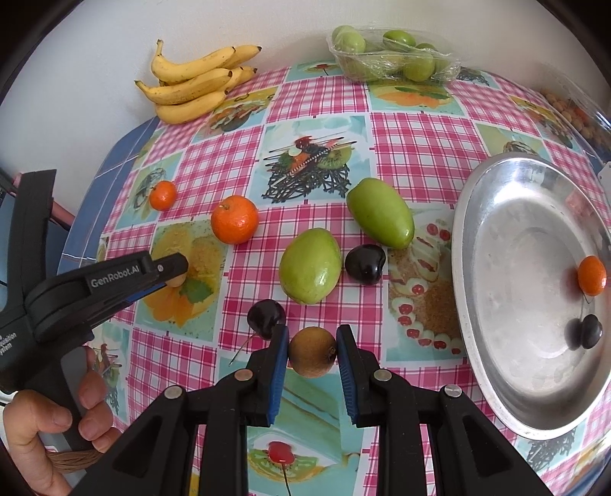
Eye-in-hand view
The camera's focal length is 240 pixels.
- What translation vector, in m, points from the camera to the dark cherry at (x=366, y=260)? Axes: x right, y down, z forward.
= [0.035, -0.005, 0.145]
- x, y, z in m of the tangerine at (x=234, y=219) relative to the camera (x right, y down, z forward)?
= [-0.057, -0.037, 0.168]
